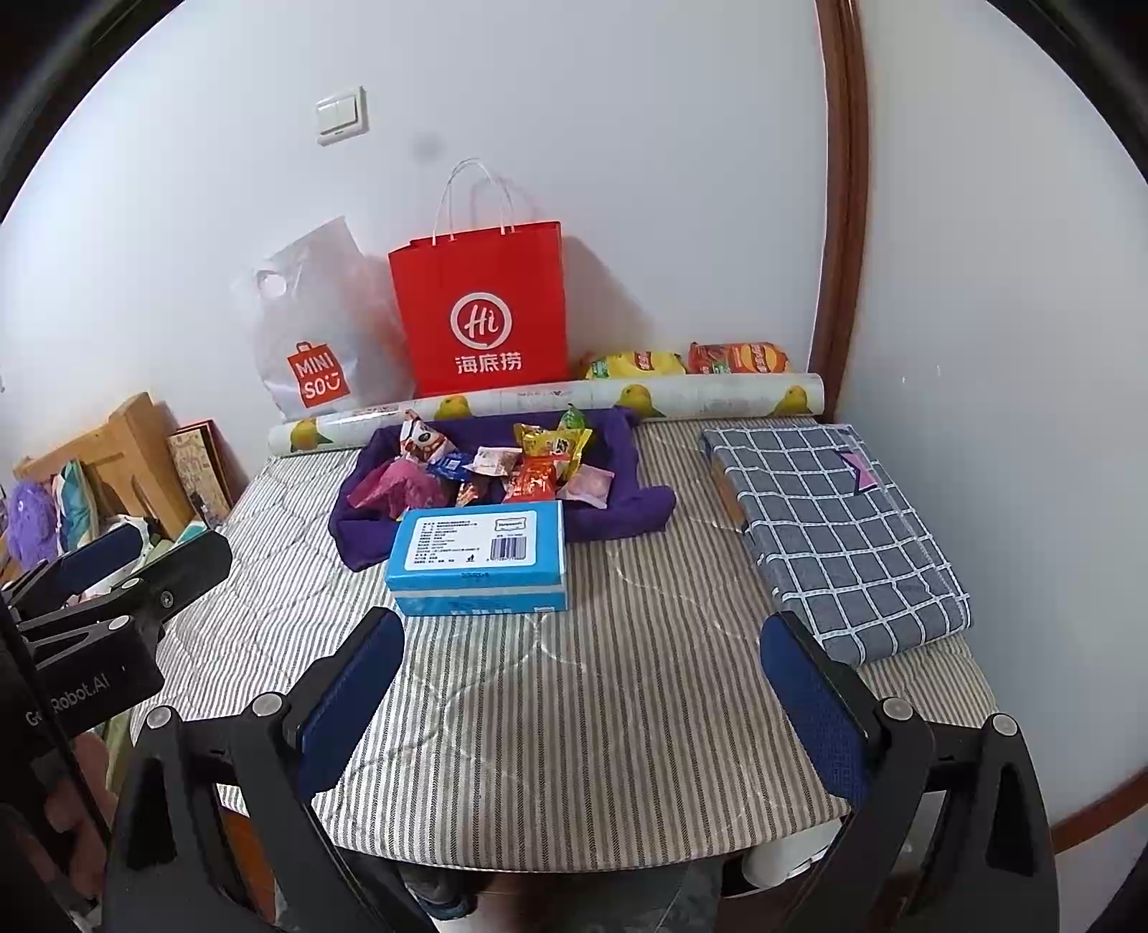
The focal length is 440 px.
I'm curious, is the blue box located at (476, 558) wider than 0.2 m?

no

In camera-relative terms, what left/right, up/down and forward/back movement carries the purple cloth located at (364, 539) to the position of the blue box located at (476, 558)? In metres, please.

0.140 m to the right, 0.005 m down, 0.065 m back

